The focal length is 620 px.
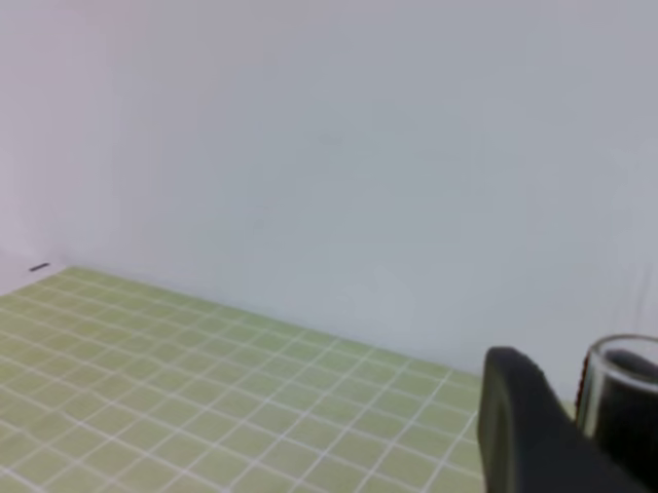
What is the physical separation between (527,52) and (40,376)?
57.8 cm

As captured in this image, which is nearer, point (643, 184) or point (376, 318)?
point (643, 184)

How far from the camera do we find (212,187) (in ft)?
2.481

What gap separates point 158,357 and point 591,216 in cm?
46.7

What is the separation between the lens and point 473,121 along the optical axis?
55.4 cm

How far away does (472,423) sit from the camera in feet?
1.865

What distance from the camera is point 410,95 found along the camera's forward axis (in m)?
0.577

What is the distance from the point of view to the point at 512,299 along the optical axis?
1.960ft

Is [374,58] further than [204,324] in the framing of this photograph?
No

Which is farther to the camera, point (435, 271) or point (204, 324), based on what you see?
point (204, 324)

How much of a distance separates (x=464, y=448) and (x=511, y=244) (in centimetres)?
18.7

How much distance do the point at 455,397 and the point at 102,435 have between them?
1.094ft

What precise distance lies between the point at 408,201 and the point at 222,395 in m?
0.268

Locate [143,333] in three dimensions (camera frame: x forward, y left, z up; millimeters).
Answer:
(759, 211, -83)

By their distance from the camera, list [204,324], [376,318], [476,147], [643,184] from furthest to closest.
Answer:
[204,324] > [376,318] > [476,147] > [643,184]

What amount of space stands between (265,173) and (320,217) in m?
0.082

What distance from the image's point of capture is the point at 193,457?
54.5 cm

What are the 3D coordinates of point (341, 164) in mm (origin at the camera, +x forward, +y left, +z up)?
(644, -24, 103)

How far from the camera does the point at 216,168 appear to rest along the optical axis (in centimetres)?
74.1

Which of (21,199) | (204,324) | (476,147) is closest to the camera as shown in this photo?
(476,147)

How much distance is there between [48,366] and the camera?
0.698 meters

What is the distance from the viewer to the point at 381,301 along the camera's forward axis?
0.679 meters

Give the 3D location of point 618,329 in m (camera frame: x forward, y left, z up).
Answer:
(0.554, -0.263, -0.057)
